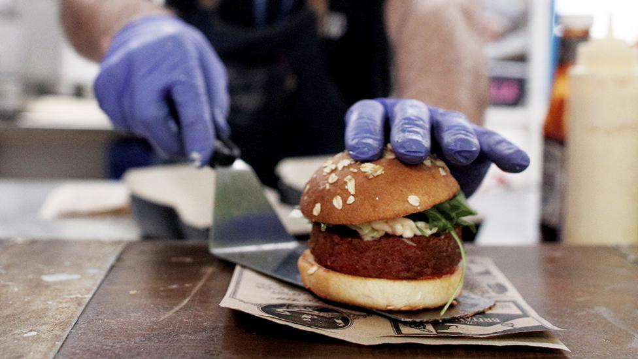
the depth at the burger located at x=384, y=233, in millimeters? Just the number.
661

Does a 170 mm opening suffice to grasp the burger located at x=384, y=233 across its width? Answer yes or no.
yes

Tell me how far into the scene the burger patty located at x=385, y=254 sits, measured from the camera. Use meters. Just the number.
0.656

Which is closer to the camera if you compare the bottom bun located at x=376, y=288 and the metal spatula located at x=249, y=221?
bottom bun

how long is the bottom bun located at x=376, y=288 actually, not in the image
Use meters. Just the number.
0.099

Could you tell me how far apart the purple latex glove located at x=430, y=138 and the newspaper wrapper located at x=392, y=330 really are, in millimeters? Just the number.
140

